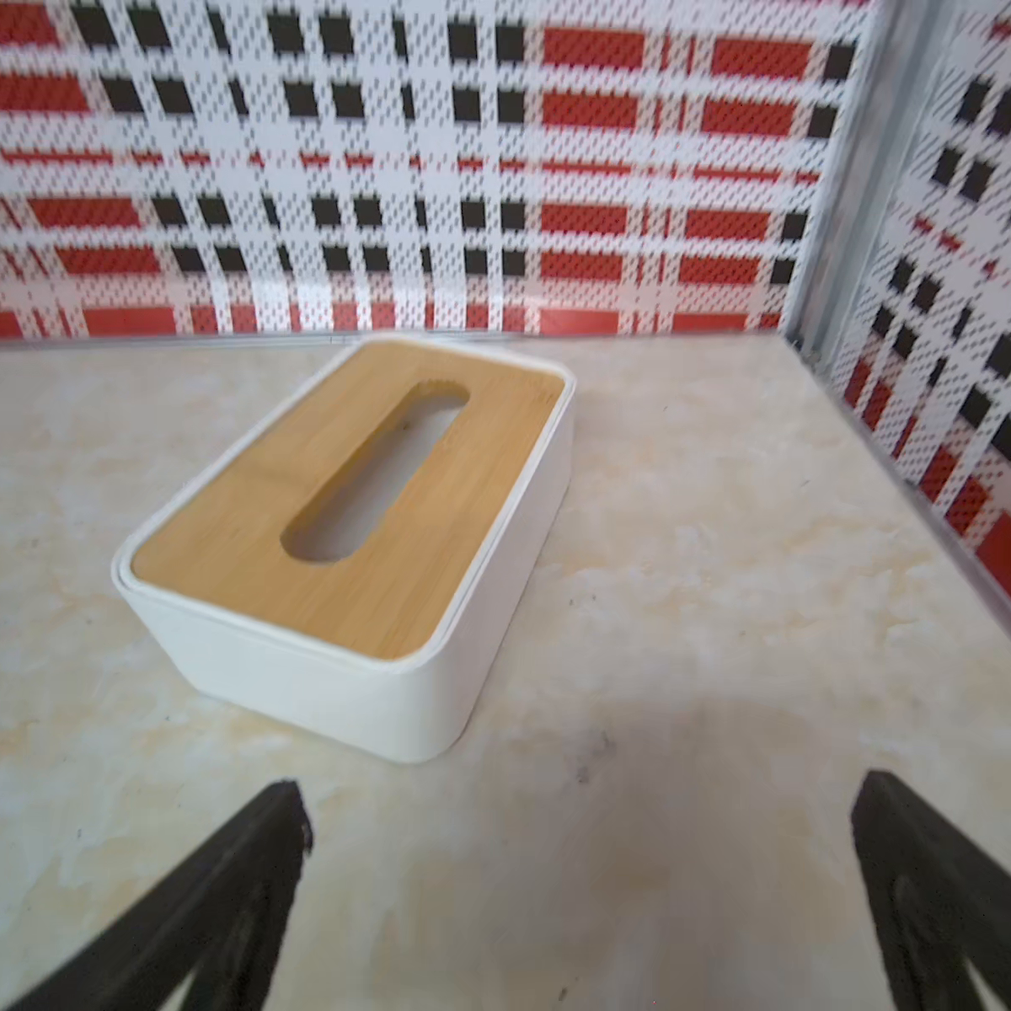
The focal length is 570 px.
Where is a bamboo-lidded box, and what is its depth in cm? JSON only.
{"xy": [323, 580], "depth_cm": 19.1}
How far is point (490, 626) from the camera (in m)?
0.225
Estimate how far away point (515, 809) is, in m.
0.200
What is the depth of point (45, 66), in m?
0.352
